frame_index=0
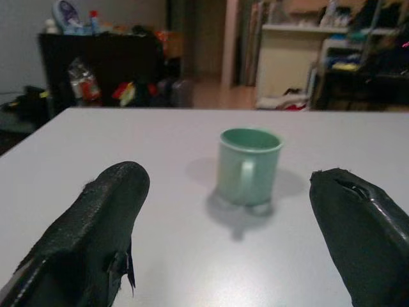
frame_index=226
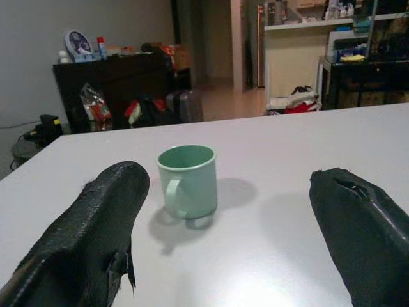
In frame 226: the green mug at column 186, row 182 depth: 303 mm
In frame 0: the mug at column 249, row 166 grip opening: 73 mm
